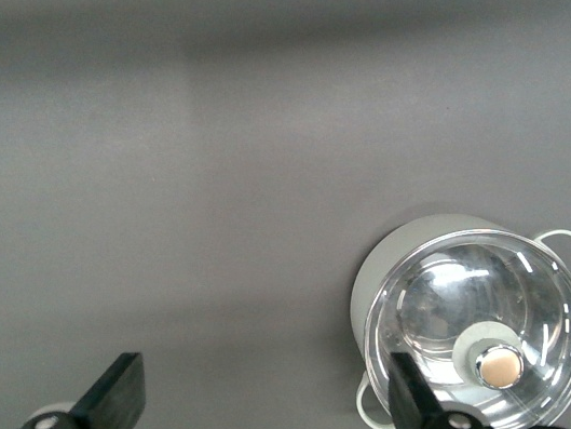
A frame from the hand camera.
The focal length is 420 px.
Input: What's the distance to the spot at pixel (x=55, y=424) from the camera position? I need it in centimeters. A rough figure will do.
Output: 11
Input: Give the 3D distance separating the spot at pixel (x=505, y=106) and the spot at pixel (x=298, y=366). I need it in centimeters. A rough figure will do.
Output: 45
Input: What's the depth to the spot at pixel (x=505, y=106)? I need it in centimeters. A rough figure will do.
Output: 54
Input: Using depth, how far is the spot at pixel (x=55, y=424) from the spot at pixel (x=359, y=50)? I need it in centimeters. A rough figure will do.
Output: 54
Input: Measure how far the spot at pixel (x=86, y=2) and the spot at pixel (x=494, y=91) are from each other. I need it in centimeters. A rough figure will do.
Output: 55
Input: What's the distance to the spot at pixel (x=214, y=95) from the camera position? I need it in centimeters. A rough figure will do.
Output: 56
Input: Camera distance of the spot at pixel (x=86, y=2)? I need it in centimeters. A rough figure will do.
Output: 56
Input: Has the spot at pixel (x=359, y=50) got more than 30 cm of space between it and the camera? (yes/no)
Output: yes
